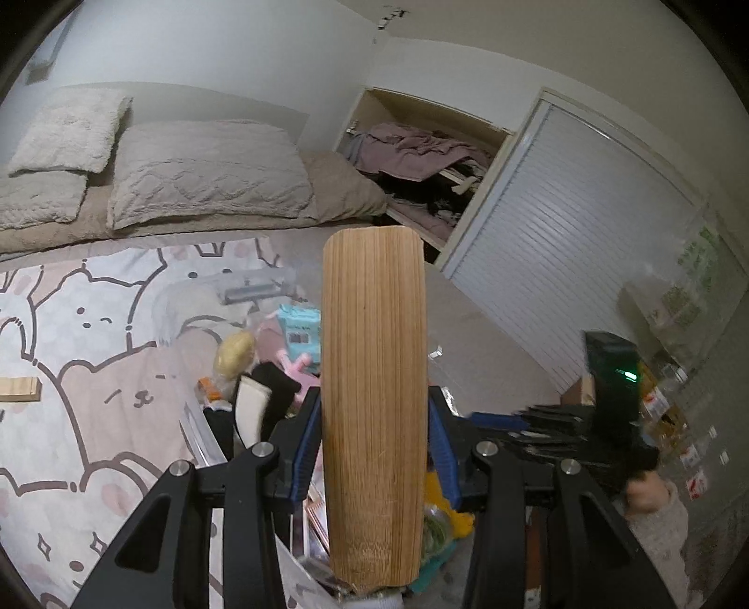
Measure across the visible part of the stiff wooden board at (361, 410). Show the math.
Physical size ≈ 3.9 cm
Opposite edges: (321, 410), (427, 410)
Apparent size = 427 - 321 = 106 px
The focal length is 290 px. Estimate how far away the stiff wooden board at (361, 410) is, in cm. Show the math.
Depth = focal length × physical size / apparent size = 290 × 3.9 / 106 = 10.7 cm
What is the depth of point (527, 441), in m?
0.176
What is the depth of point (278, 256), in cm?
70.5
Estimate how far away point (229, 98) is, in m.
0.762
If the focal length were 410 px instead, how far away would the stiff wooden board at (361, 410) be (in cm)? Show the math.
Depth = focal length × physical size / apparent size = 410 × 3.9 / 106 = 15.1 cm
